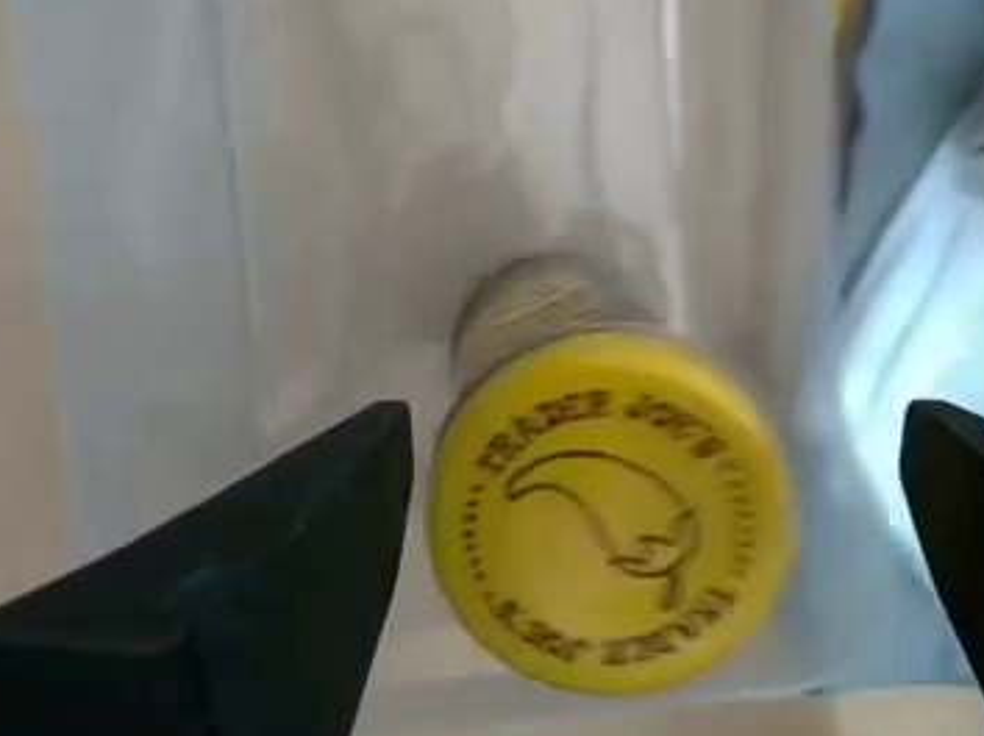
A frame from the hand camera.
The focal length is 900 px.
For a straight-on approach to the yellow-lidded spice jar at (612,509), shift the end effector one centimetre to the left and one centimetre down.
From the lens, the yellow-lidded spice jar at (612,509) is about eleven centimetres away.
